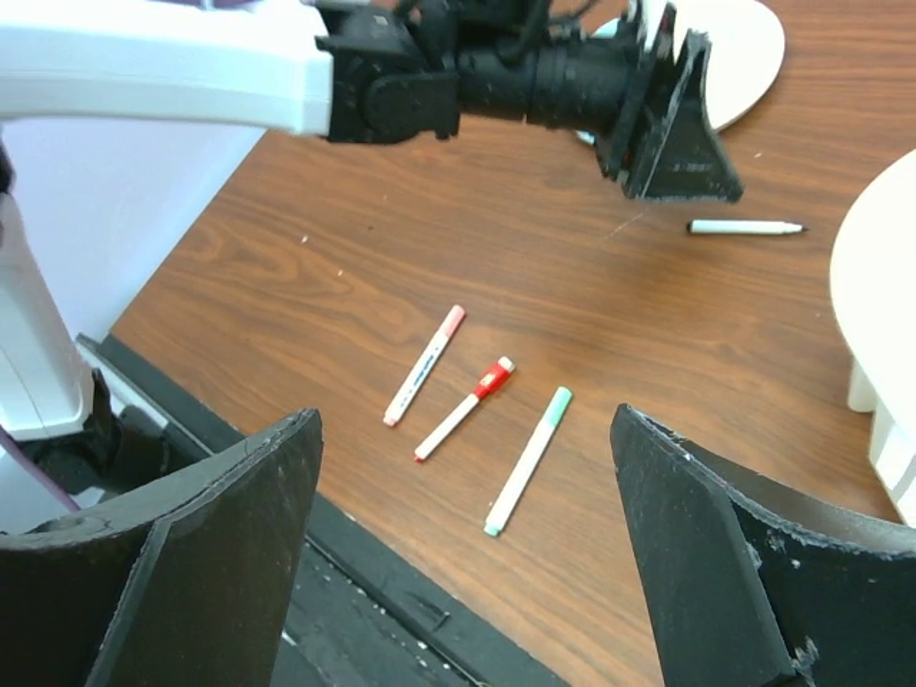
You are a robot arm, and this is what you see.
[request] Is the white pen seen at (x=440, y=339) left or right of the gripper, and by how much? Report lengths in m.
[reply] left: 0.025 meters
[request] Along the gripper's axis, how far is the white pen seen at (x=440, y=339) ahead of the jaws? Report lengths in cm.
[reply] 25.0 centimeters
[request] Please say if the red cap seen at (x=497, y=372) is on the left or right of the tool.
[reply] right
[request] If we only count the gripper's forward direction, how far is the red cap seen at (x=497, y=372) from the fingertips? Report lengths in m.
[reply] 0.201 meters
